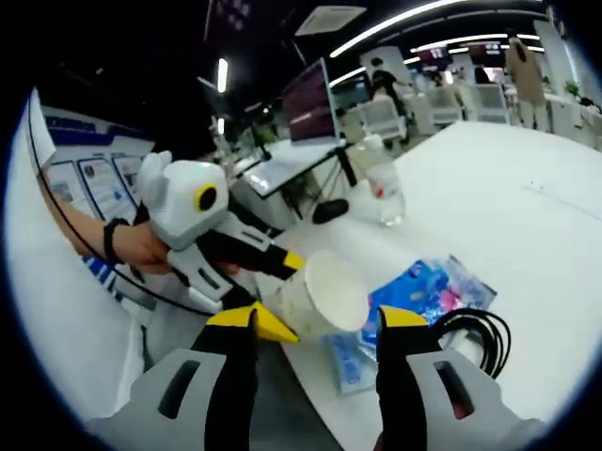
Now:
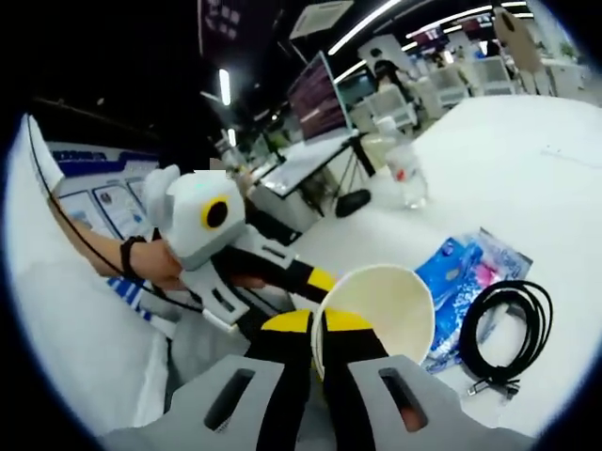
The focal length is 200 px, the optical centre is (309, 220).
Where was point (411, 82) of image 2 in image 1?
[407, 96]
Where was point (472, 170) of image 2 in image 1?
[452, 195]
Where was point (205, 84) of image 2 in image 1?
[203, 70]
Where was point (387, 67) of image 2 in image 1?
[384, 78]
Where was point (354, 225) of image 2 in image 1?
[328, 233]
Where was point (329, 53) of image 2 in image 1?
[330, 55]
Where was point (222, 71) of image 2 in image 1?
[222, 60]
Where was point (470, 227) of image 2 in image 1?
[441, 252]
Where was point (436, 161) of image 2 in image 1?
[418, 180]
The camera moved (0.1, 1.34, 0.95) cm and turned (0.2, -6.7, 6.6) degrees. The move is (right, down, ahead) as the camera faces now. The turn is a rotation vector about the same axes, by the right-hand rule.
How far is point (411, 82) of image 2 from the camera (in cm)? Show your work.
Same point in image 1: (407, 96)
Lens distortion: too large to triangulate
Depth: about 238.9 cm
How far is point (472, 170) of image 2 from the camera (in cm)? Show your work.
Same point in image 1: (452, 195)
Lens distortion: too large to triangulate
Depth: about 30.8 cm
